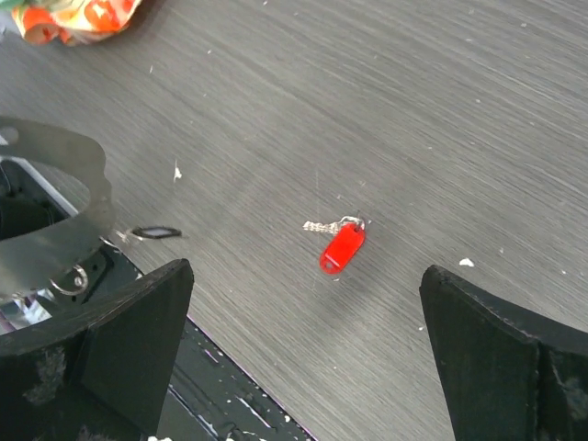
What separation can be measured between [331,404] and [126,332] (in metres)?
0.266

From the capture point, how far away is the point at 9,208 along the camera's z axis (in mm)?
386

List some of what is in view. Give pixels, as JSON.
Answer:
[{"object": "keyring", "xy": [345, 245]}, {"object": "small dark ring", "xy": [156, 232]}]

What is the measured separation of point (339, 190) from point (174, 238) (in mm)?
169

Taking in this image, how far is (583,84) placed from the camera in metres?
0.292

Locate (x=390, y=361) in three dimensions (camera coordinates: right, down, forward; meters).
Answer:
(0.078, 0.113, 0.313)

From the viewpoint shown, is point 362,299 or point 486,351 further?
point 362,299

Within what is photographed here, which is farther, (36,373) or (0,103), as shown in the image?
(0,103)

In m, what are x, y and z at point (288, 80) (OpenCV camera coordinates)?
(-0.004, -0.131, 0.373)

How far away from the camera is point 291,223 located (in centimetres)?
35.5

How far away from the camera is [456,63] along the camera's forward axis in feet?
1.067

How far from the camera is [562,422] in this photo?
0.064 meters

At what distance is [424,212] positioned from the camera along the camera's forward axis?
0.319 metres

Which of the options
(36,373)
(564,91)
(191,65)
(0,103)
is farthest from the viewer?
(0,103)

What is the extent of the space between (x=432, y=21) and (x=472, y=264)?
209 mm

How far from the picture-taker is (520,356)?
77 millimetres

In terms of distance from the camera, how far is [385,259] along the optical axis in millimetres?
324

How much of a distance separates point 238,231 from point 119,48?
0.254m
